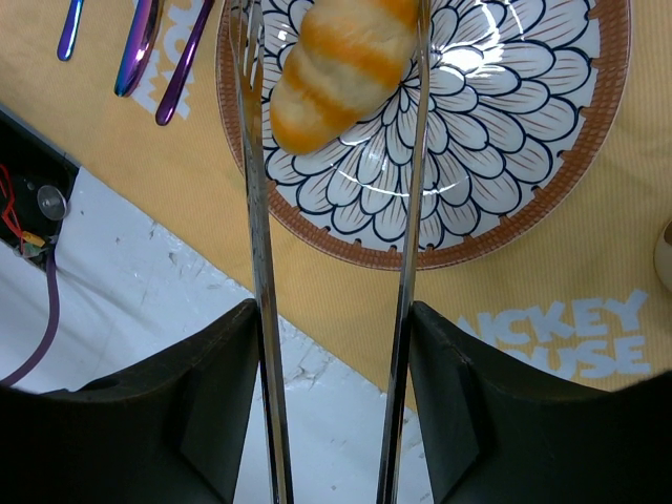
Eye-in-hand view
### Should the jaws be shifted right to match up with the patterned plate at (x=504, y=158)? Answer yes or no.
yes

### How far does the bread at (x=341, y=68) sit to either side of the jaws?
right 4 millimeters

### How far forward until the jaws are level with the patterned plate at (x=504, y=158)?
about 103 millimeters

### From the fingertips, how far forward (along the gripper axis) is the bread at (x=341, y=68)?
about 117 millimeters

